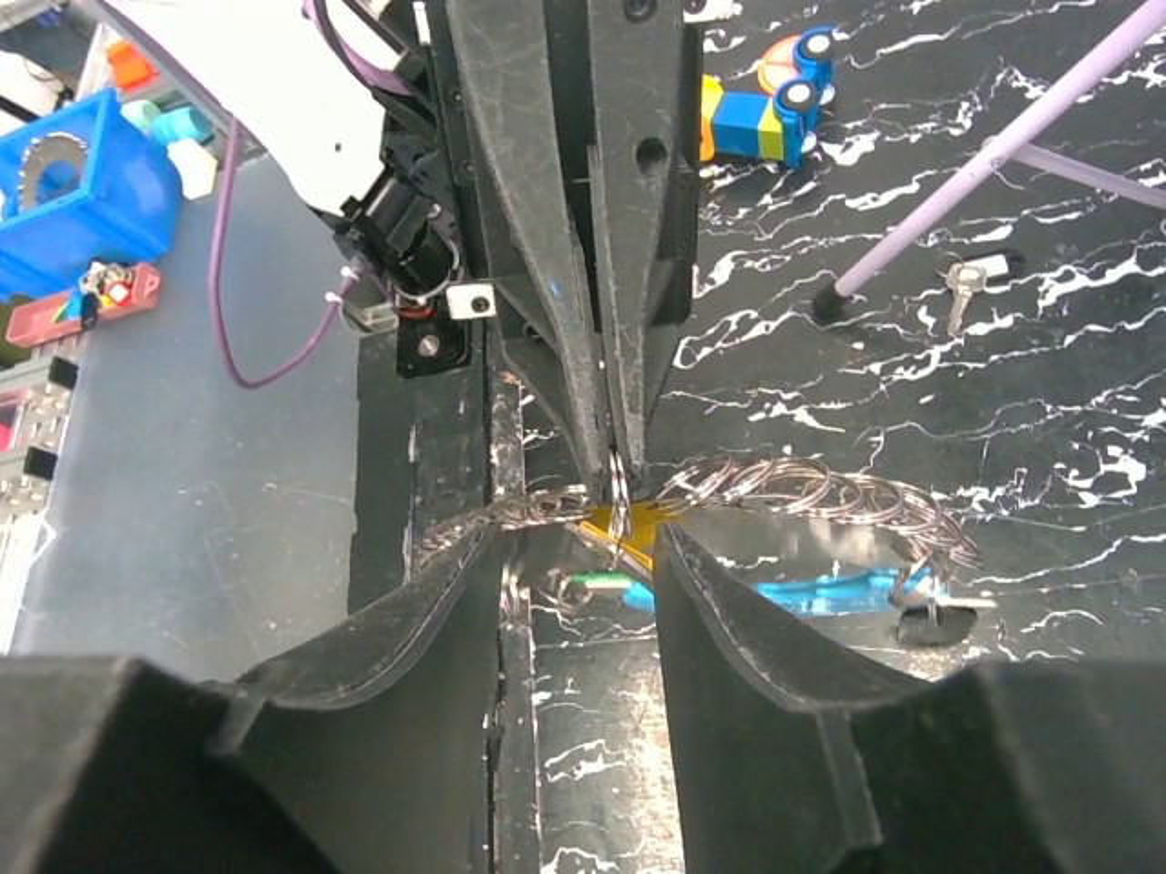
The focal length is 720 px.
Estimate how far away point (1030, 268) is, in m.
0.479
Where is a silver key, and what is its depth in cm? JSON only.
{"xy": [966, 277], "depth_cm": 48.9}
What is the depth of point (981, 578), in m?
0.423
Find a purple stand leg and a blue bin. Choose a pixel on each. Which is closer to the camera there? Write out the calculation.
Purple stand leg: pixel (1132, 35), depth ≈ 30.5 cm
Blue bin: pixel (119, 213), depth ≈ 75.8 cm
Comparison: 30.5 < 75.8
Closer to the camera: purple stand leg
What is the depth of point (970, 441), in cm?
45.3
